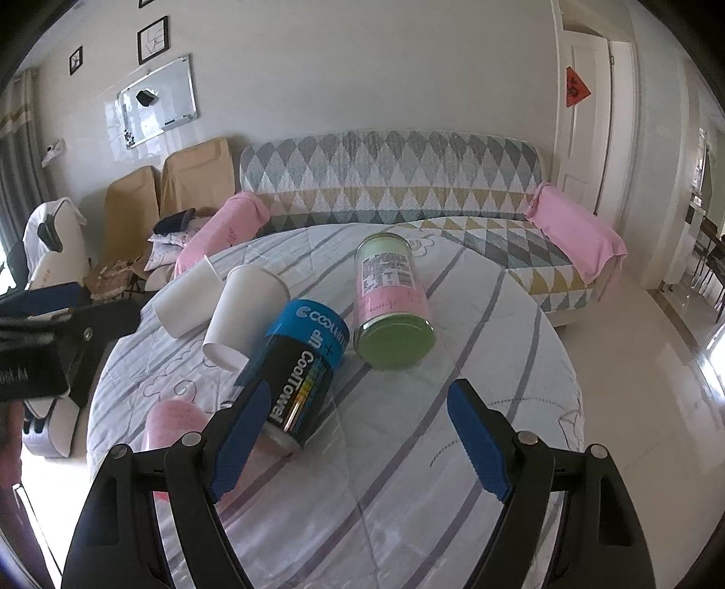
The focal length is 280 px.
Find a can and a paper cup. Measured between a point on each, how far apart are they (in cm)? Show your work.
Can: at (393, 328), depth ~ 20.6 cm
Paper cup: at (255, 297), depth ~ 24.2 cm
Gap in the image plane ~ 12.2 cm
Depth gap = 24.2 - 20.6 = 3.6 cm
Total distance = sqrt(gap in the image plane**2 + depth gap**2) = sqrt(12.2**2 + 3.6**2) = 12.7 cm
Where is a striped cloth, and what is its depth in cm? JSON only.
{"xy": [381, 502], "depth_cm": 15.3}
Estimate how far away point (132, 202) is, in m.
1.249
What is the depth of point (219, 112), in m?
1.073
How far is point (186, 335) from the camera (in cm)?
28.6
